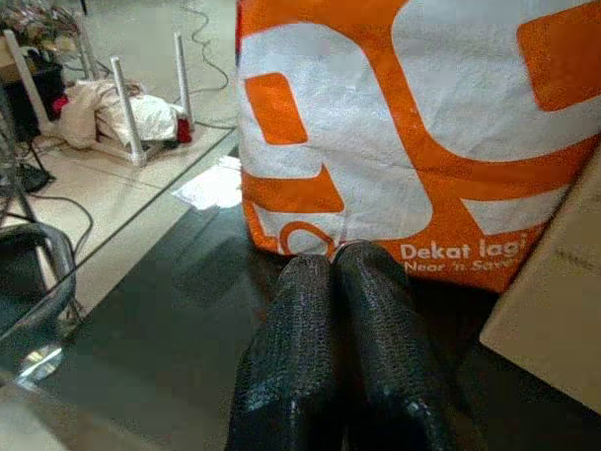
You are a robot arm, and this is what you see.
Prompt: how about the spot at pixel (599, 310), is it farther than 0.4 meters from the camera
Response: No

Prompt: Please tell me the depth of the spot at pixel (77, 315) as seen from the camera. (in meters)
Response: Approx. 0.348 meters

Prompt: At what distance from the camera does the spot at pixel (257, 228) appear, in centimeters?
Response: Approx. 40.2 centimeters

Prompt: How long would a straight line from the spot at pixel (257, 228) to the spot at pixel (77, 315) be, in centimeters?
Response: Approx. 18.1 centimeters

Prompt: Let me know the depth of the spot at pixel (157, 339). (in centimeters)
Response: Approx. 33.0 centimeters

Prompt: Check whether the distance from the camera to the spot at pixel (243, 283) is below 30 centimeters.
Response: No

